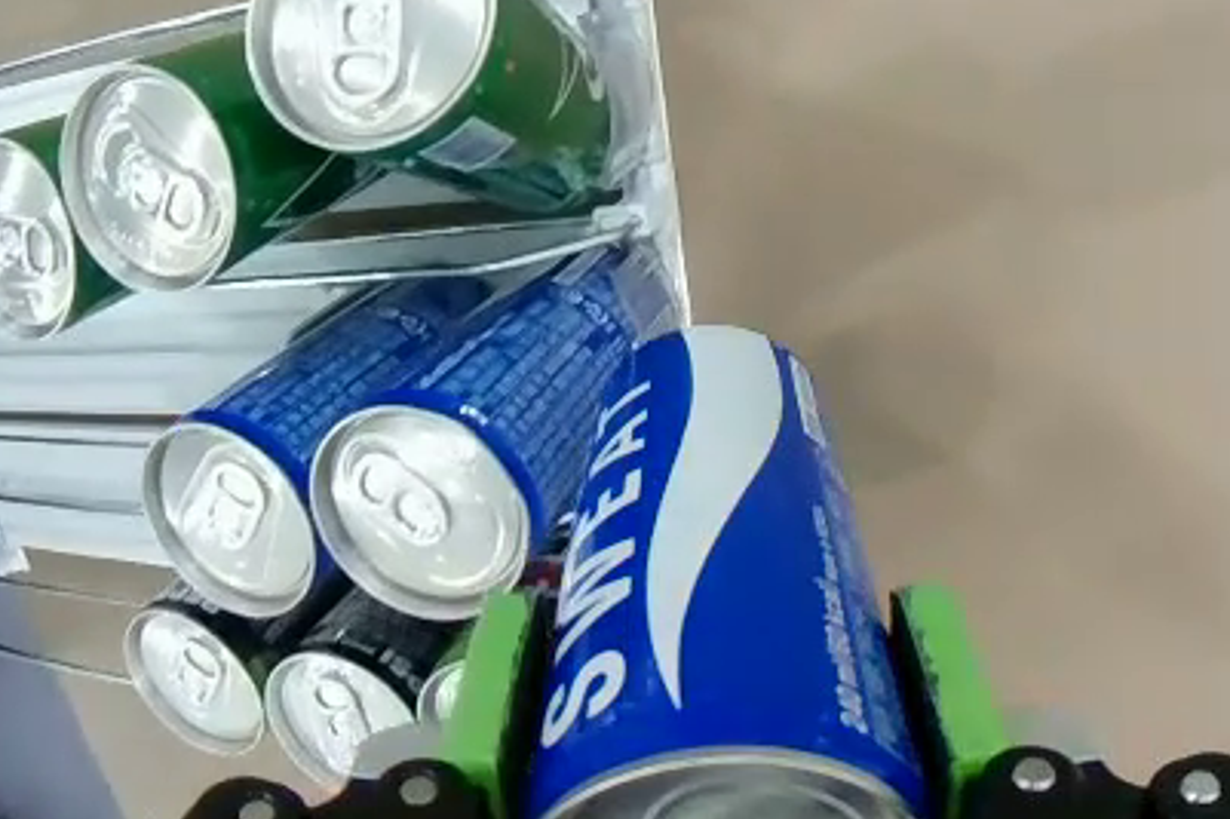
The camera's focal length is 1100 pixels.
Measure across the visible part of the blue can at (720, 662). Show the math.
Physical span ≈ 4.2 cm
Edge pixels: (550, 662), (891, 662)
Span in pixels = 891 - 550 = 341 px
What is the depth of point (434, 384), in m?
0.231
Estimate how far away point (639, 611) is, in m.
0.128
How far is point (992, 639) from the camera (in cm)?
37.7
